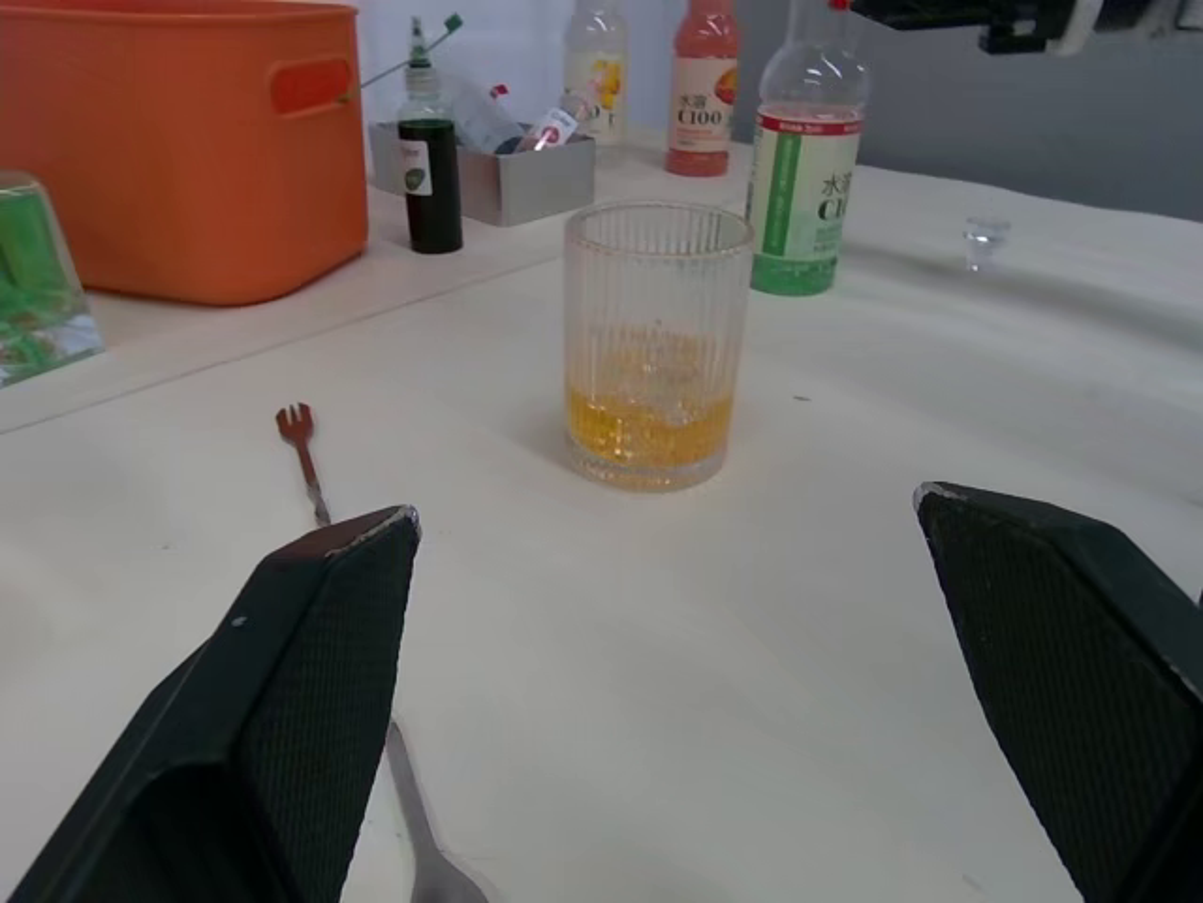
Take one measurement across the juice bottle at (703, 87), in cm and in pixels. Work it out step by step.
True span ≈ 6.0 cm
Endpoints: (674, 85), (735, 90)
Apparent span = √((735 − 674)² + (90 − 85)²) = 61 px
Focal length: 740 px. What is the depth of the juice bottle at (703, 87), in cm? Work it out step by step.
Distance from the camera = focal length × true span / apparent span = 740 × 6.0 / 61 = 72.8 cm
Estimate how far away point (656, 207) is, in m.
0.29
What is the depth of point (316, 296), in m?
0.45
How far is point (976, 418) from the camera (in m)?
0.34
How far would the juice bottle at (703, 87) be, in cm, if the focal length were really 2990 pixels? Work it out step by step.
Distance from the camera = focal length × true span / apparent span = 2990 × 6.0 / 61 = 294.1 cm
